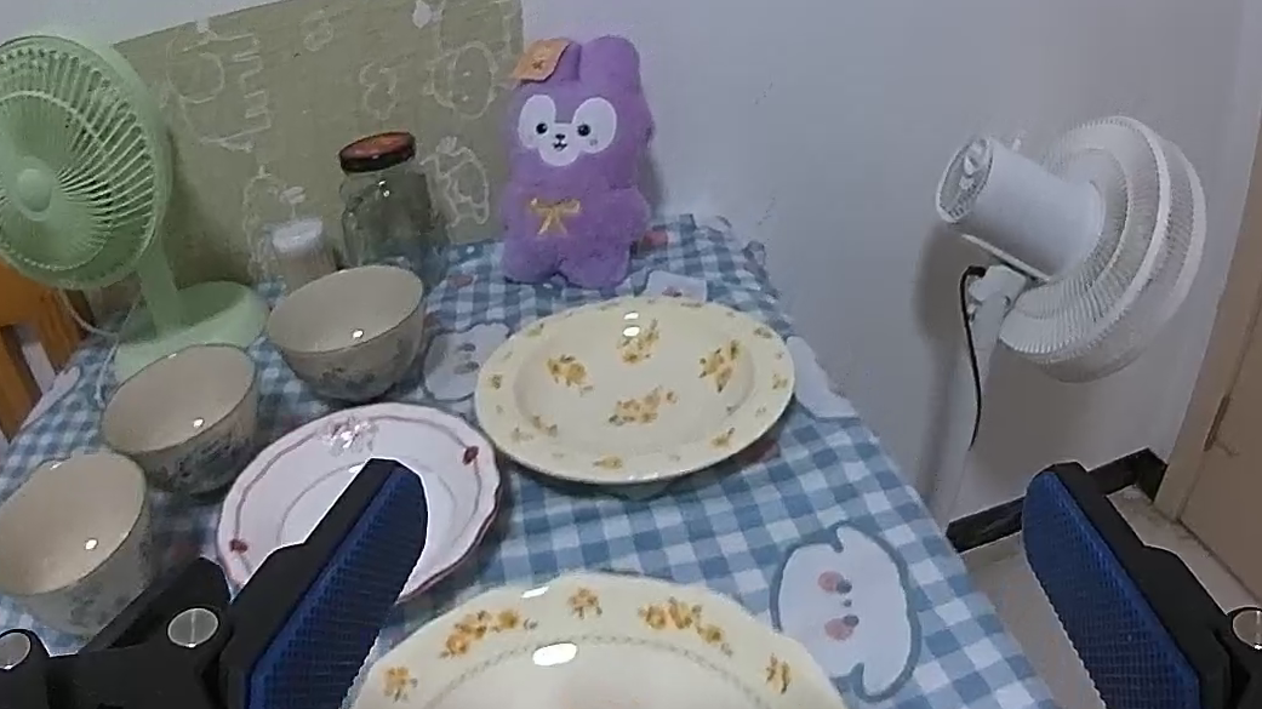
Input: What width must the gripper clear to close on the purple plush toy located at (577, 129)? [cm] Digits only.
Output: 11.4
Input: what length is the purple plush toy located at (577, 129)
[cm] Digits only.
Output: 21.3
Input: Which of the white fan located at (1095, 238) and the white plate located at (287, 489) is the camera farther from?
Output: white fan
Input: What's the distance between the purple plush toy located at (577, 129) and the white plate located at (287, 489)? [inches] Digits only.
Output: 14.7
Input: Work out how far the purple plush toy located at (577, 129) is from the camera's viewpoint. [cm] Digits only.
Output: 62.3
